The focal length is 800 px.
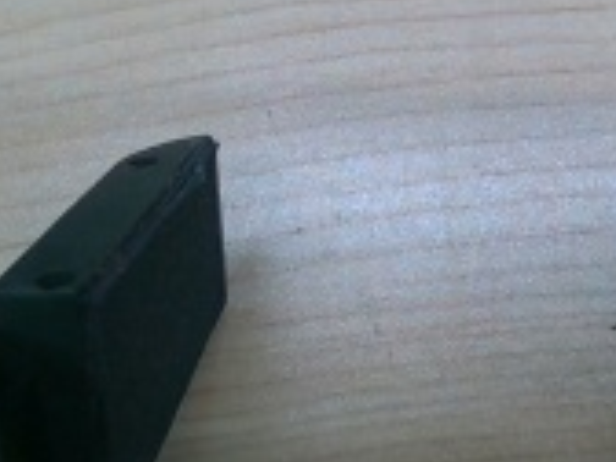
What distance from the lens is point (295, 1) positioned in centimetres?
12.4

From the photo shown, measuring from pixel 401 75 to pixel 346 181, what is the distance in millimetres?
19

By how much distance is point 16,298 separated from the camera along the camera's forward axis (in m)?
0.07

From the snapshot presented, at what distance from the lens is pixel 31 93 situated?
0.12 metres

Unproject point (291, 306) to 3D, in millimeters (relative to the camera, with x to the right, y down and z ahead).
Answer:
(-2, 10, 107)

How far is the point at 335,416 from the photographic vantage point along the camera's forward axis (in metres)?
0.10

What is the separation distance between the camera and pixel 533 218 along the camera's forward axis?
107 millimetres

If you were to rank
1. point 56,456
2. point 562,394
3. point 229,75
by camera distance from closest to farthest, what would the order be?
point 56,456, point 562,394, point 229,75

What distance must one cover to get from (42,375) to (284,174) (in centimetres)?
5.2

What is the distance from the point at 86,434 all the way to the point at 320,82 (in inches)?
2.57

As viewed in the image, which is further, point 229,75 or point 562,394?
point 229,75

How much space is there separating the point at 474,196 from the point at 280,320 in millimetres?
31

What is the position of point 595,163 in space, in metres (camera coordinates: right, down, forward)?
(0.041, -0.010, 0.109)

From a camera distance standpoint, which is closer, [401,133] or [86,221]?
[86,221]

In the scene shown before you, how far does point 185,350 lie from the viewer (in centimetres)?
8.5

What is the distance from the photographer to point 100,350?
6.8 cm

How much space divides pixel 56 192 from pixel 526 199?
0.07 m

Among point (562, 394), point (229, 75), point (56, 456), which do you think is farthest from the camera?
point (229, 75)

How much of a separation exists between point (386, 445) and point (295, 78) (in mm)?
54

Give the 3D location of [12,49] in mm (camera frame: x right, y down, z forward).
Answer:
(-45, -28, 127)

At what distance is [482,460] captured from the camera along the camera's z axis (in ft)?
0.32

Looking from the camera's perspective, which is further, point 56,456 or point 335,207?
point 335,207

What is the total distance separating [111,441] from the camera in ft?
0.23
